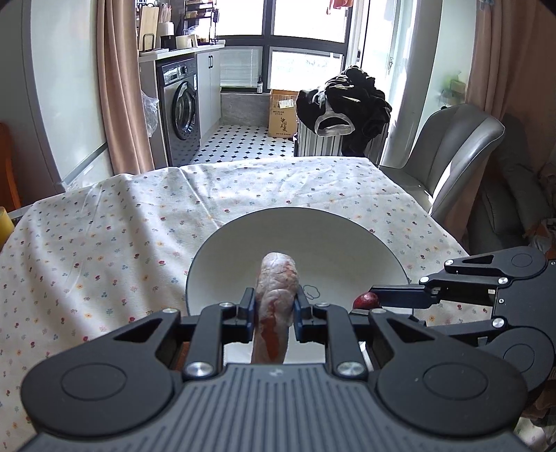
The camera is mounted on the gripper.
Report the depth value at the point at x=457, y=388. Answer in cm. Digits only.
4.2
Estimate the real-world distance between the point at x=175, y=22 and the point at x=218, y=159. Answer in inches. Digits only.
62.7
